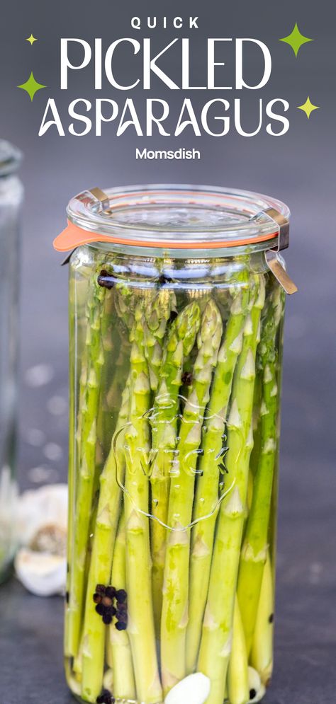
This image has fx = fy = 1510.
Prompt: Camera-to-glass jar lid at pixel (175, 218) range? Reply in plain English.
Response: Estimated at 645 millimetres.

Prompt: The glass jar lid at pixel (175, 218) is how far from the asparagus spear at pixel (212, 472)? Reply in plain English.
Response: 112 millimetres or so.

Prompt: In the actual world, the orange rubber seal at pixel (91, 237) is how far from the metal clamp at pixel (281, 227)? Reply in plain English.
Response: Roughly 77 millimetres.

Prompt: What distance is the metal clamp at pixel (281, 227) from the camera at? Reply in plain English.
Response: That's 609 millimetres.

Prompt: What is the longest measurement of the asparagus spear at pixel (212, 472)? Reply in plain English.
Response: 162 millimetres end to end.

